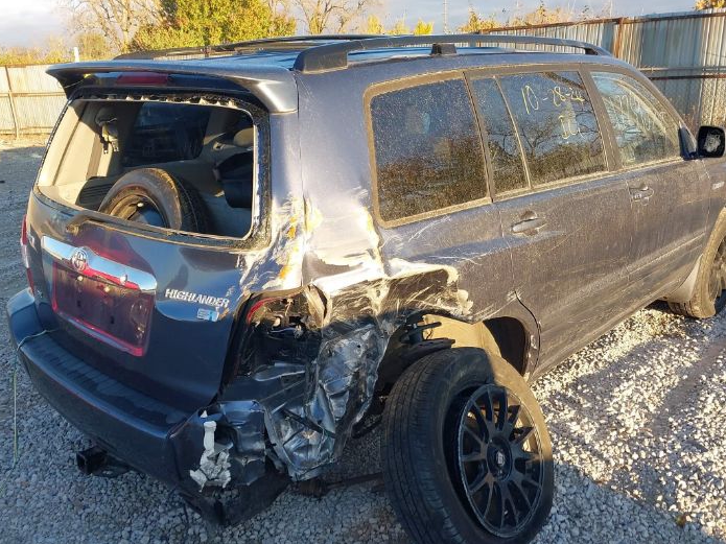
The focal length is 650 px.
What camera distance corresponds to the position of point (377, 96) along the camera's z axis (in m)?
2.48

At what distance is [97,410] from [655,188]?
126 inches

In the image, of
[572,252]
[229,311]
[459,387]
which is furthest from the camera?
[572,252]

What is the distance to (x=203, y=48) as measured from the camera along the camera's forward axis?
378 centimetres

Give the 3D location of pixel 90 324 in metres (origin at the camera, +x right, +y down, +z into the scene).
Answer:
(-1.09, 0.21, 2.56)

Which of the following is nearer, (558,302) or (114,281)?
(114,281)

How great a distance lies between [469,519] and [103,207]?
6.35ft

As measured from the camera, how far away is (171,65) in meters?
2.41

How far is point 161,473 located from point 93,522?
0.94 m

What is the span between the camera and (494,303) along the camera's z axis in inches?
112

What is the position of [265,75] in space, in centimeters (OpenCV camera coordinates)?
(-32, -65, 217)

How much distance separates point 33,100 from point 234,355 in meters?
21.2

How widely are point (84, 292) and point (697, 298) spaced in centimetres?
417

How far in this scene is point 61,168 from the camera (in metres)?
3.14

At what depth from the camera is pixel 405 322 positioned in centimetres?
254

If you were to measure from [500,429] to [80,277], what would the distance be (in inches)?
71.9

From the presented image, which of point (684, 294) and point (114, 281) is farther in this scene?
point (684, 294)

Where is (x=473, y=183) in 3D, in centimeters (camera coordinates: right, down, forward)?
(47, -38, 280)

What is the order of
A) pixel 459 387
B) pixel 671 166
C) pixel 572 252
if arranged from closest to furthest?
pixel 459 387 < pixel 572 252 < pixel 671 166

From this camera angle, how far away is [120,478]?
123 inches

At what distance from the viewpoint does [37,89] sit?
66.1 ft

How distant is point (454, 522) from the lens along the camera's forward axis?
2331 mm

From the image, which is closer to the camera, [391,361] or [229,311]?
[229,311]
